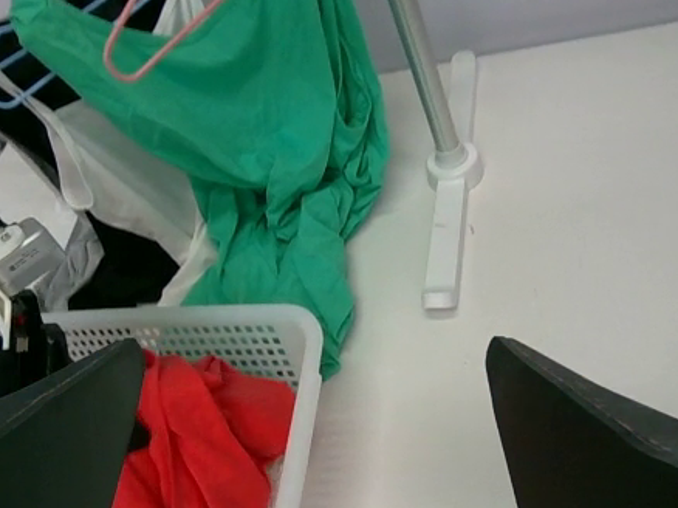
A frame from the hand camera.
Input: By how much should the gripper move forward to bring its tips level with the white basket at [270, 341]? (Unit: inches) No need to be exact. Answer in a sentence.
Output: The fingertips would come level with the white basket at [270, 341] after a forward move of 8 inches.
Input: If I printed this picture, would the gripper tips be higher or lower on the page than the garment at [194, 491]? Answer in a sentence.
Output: The gripper tips are higher in the picture.
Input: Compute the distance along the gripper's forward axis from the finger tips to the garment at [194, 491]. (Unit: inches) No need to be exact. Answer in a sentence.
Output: The approach depth from the fingertips to the garment at [194, 491] is about 3 inches.
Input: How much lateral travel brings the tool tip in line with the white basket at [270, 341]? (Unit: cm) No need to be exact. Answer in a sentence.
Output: Relative to the jaws, the side-to-side position of the white basket at [270, 341] is 4 centimetres to the left.
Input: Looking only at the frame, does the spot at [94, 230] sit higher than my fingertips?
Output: Yes.
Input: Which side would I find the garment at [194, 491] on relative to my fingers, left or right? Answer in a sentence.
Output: To line up with the garment at [194, 491], the gripper must shift left.
